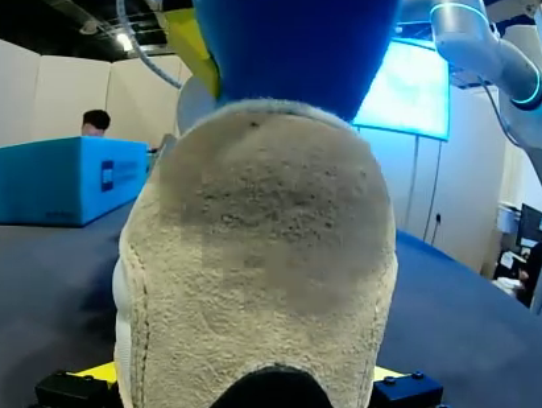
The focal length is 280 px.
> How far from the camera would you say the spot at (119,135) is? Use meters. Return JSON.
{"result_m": 2.38}
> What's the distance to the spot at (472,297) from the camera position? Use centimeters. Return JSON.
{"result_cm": 27}
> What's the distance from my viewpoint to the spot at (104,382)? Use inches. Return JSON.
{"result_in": 2}
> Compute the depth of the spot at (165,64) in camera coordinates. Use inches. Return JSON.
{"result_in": 92}
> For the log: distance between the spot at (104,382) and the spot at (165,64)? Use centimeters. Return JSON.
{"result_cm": 285}
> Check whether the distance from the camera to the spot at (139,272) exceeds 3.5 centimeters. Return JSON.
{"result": true}
